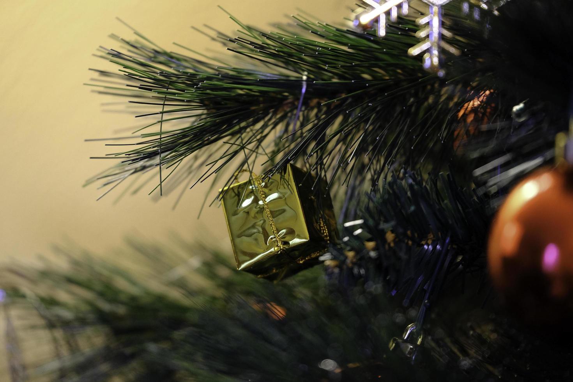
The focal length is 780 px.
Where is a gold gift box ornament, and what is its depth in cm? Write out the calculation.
Position in the image: (278, 223)
Endpoints: (231, 241), (331, 202)
Size in the image = √((331 - 231)² + (241 - 202)²) = 107 px
Actual size ≈ 3.2 cm
Distance from the camera = focal length × actual size / size in the image = 780 × 3.2 / 107 = 23.3 cm
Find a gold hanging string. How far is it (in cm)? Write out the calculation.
Position in the image: (264, 207)
Endpoints: (247, 169), (283, 251)
Size in the image = √((283 - 247)² + (251 - 169)²) = 90 px
Actual size ≈ 2.6 cm
Distance from the camera = focal length × actual size / size in the image = 780 × 2.6 / 90 = 22.5 cm
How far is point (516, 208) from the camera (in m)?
0.162
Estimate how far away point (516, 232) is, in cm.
16.1
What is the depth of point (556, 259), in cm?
15.8
